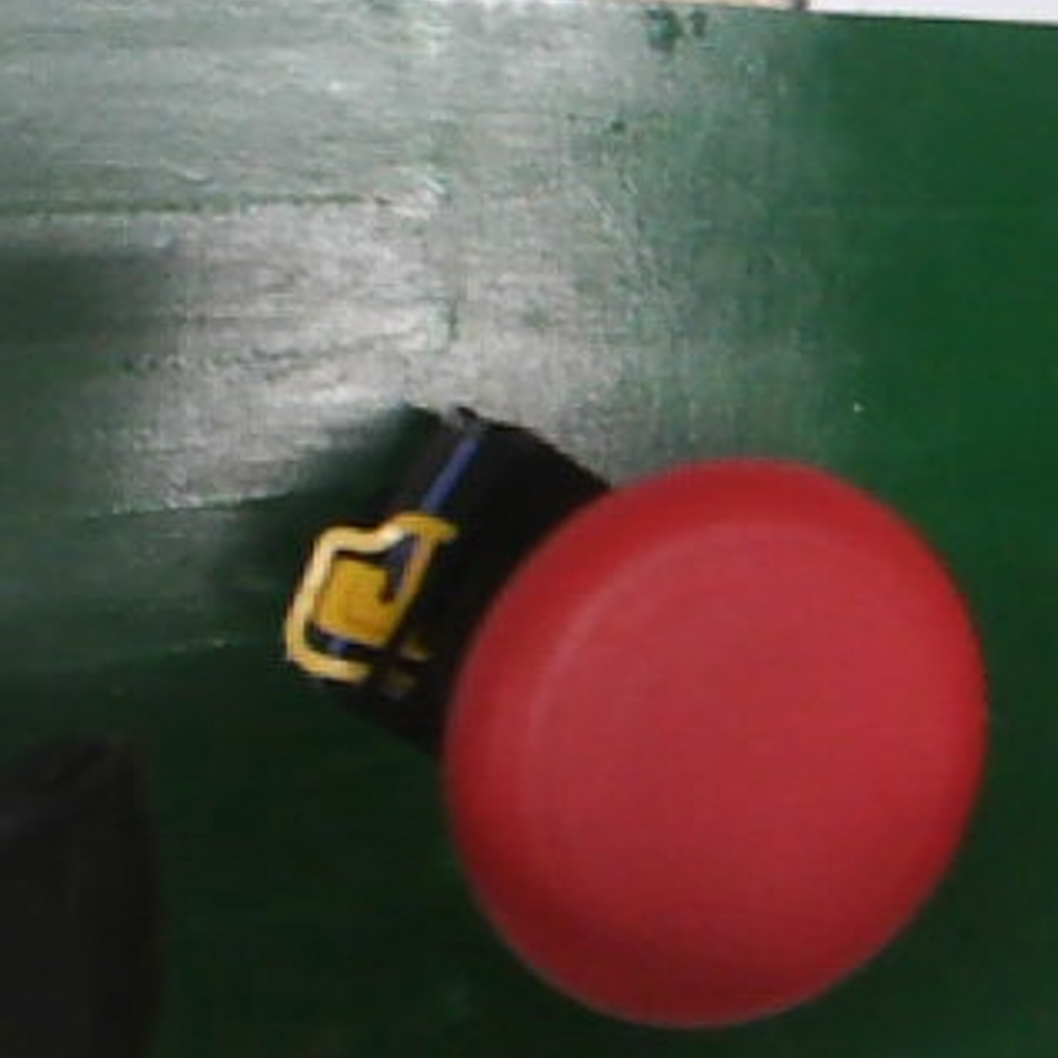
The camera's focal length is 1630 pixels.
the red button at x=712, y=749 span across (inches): 1.9
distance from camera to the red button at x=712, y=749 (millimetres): 132
